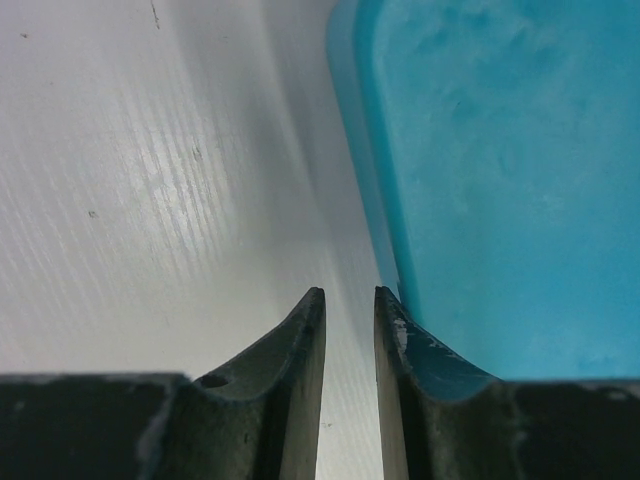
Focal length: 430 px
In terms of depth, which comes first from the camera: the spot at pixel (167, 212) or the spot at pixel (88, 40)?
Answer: spot at pixel (88, 40)
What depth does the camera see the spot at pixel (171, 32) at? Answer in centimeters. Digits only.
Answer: 14.1
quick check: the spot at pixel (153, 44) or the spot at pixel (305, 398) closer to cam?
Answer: spot at pixel (305, 398)
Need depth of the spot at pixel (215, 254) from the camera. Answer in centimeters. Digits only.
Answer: 17.0
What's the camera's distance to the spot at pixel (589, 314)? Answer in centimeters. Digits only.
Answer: 19.7
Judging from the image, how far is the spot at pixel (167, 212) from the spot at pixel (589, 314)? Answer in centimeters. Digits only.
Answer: 19.4
